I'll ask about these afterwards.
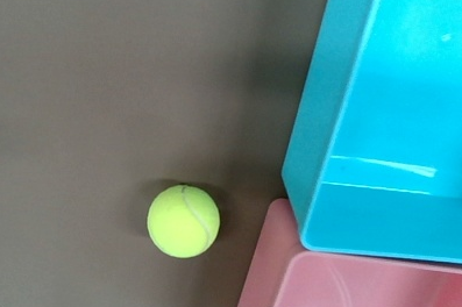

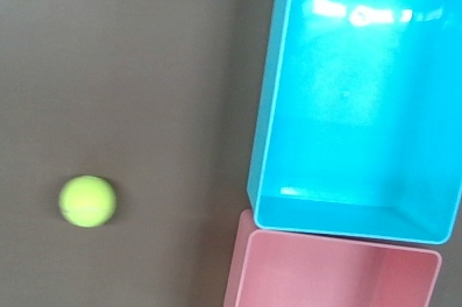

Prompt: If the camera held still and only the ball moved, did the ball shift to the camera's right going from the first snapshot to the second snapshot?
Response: no

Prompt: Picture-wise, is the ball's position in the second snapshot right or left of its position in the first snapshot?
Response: left

